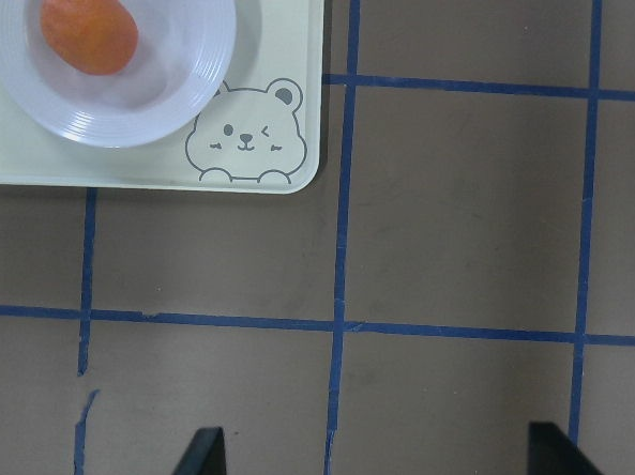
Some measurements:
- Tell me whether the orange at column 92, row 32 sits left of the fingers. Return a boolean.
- true
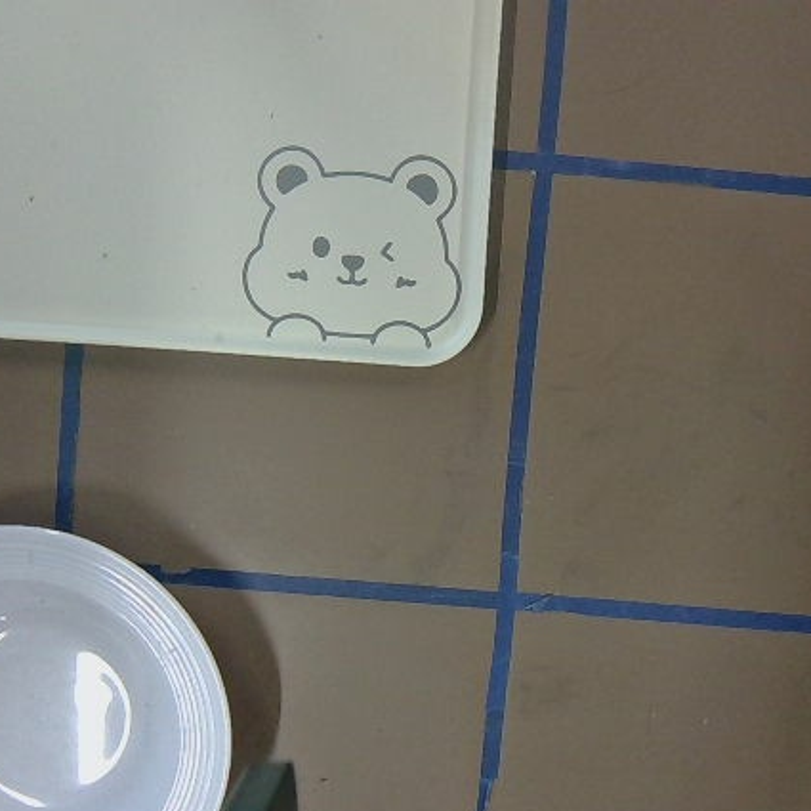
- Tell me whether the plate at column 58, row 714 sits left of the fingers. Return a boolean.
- true
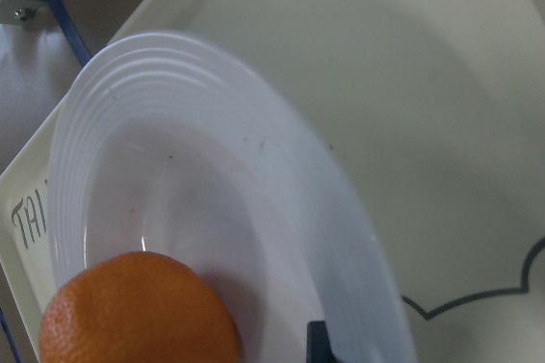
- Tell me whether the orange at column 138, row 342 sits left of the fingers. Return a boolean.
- true
